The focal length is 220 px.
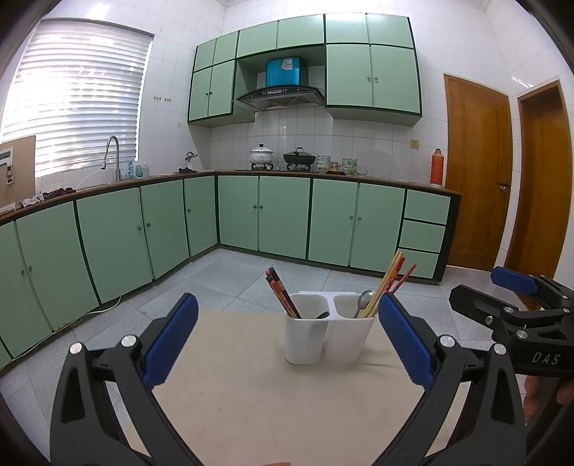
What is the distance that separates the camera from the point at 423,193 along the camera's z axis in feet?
4.566

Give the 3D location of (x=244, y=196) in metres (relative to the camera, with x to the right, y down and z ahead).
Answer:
(-0.396, -0.353, 1.956)

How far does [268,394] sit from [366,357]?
0.661 ft

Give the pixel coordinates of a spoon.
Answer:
[364, 301]

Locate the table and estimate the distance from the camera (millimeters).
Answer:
[251, 394], 288 millimeters

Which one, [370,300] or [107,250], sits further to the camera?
[107,250]

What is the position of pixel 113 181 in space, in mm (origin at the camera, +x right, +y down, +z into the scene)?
(-1440, -441, 1351)

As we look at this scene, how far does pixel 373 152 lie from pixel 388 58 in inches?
37.38

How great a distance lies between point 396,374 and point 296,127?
7.570 ft

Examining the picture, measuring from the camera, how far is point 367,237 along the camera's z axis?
1652mm

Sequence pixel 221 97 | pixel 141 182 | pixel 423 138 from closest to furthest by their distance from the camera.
pixel 141 182, pixel 423 138, pixel 221 97

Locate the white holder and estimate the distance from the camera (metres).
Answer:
(328, 335), 0.342 metres

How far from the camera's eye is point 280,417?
248mm

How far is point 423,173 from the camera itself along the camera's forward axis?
180.1cm

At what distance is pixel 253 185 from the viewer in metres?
1.893

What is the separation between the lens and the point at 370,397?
0.903 feet

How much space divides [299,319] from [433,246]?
1.603 metres

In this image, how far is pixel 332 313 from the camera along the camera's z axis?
1.071 feet

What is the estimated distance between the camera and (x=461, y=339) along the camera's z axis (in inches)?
35.96
